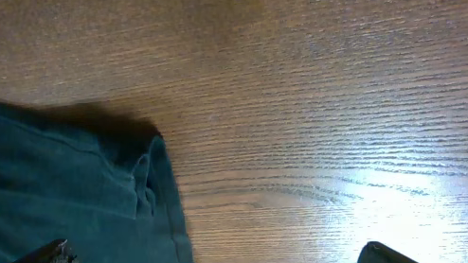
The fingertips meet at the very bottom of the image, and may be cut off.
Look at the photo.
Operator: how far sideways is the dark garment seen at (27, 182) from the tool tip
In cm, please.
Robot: It comes to 13.0 cm left.
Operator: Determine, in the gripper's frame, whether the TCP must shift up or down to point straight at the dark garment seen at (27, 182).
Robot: Move down.
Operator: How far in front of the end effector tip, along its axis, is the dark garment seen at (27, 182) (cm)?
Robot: I'd say 10.7 cm.
